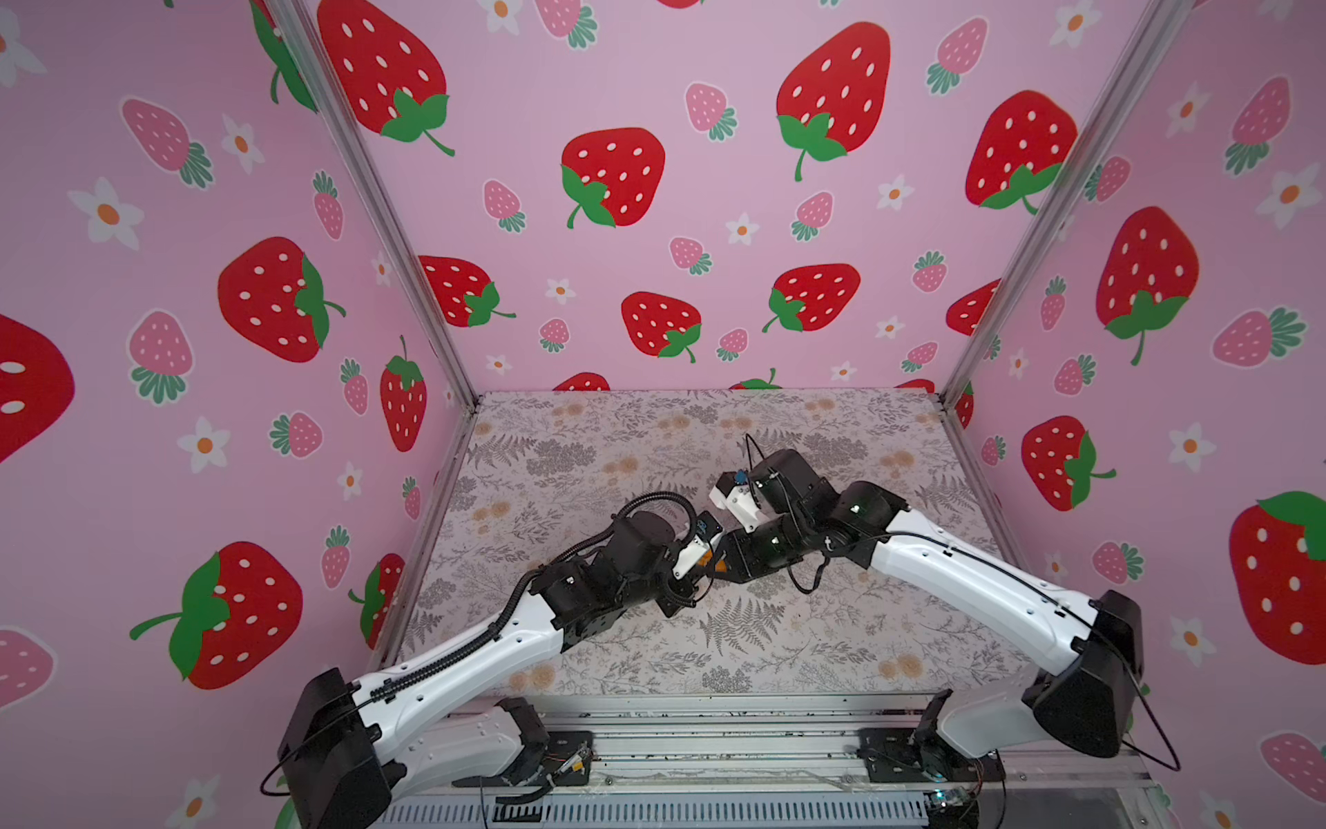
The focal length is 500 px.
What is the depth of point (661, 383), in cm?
124.4
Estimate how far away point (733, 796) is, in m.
0.73
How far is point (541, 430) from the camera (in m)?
1.18
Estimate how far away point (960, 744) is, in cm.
62.5
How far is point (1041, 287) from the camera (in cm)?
96.3
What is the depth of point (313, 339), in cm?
75.2
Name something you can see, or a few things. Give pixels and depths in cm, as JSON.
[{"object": "aluminium base rail frame", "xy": [790, 764], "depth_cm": 75.5}]
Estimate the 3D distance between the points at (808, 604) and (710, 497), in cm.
34.3
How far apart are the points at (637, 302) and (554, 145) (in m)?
0.33
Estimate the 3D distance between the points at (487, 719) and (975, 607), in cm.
56.9
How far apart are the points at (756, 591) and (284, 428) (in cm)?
78.0
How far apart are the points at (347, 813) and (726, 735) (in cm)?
53.5
